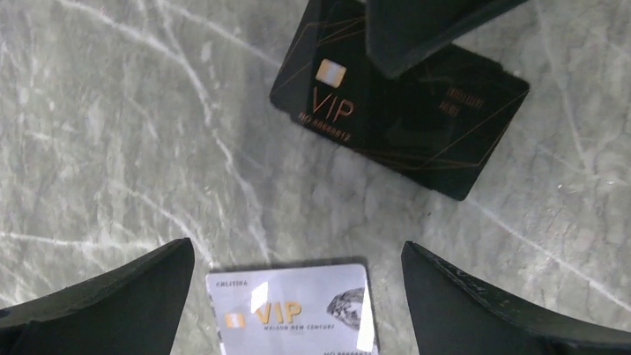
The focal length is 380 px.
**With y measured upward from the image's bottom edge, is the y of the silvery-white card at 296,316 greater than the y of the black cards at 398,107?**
no

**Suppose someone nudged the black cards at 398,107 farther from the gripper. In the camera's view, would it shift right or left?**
right

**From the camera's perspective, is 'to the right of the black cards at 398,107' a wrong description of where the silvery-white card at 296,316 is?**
yes

